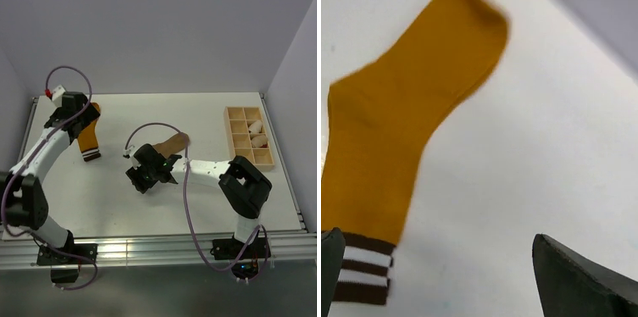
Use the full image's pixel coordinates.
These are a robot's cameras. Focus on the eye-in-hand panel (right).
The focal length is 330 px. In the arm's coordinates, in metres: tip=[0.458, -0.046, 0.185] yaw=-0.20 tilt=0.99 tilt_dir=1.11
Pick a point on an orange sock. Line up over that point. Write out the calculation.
Orange sock: at (392, 138)
Spot straight below the gripper: (376, 228)
Offset right in the image ~ 0.011 m
Offset up in the image ~ 0.083 m
Image right, in the arm's axes = (cos(yaw), sin(yaw)) = (cos(-0.20), sin(-0.20)) = (0.980, -0.199)
Image up, in the arm's axes = (-sin(yaw), cos(yaw)) = (0.199, 0.980)
Move = offset right * image right + offset up * image up = 0.011 * (0.980, -0.199) + 0.083 * (0.199, 0.980) = (0.027, 0.079) m
New position = tip + move = (0.458, -0.046) + (0.027, 0.079) = (0.485, 0.033) m
Distance to move = sqrt(0.027**2 + 0.079**2) = 0.083 m
Lined up before the move (within 0.02 m)? 0.083 >= 0.02, so no
